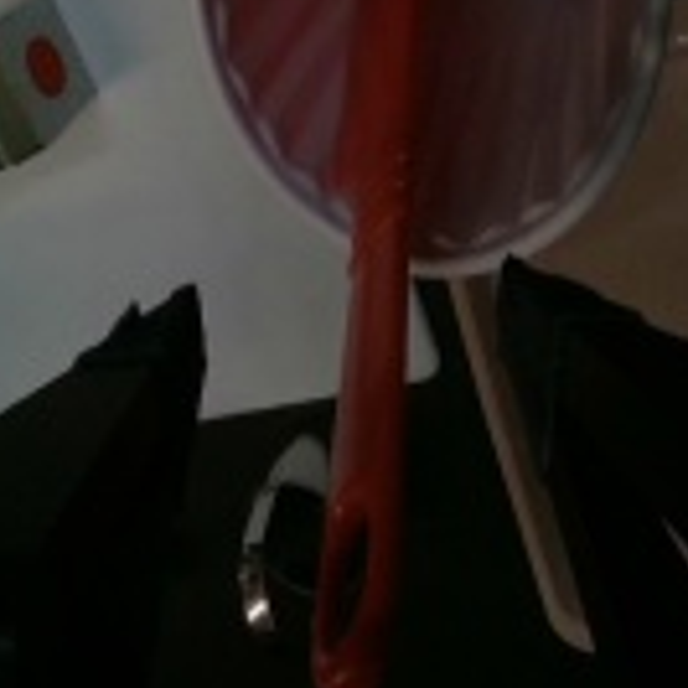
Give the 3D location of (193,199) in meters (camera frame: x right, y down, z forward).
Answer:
(-0.064, -0.046, 0.339)

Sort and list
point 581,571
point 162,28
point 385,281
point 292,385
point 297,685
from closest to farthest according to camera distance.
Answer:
1. point 581,571
2. point 385,281
3. point 162,28
4. point 292,385
5. point 297,685

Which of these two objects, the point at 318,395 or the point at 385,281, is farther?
the point at 318,395

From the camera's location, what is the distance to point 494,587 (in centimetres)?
39.0

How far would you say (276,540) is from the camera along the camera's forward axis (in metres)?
0.352

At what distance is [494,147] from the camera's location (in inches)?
7.05

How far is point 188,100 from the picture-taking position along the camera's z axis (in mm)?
315

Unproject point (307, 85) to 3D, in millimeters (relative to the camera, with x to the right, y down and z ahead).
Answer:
(-8, -42, 172)

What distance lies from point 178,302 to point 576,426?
0.064 m

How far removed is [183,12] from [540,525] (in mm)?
212

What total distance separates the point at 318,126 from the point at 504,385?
16.8 cm

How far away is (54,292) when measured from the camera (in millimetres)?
396

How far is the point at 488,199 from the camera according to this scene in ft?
0.578

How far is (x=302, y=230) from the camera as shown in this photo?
0.328 m

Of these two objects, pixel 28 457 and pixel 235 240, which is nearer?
pixel 28 457

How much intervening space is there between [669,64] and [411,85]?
0.435ft

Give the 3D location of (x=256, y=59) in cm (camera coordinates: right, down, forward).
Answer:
(-1.9, -4.5, 16.6)

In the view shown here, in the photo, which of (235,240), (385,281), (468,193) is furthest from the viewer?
(235,240)

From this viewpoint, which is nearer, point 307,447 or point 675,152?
point 675,152

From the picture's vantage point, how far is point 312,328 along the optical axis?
353mm

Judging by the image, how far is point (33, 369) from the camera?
432mm

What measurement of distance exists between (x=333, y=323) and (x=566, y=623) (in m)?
0.143

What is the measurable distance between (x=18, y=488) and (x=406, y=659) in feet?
1.237
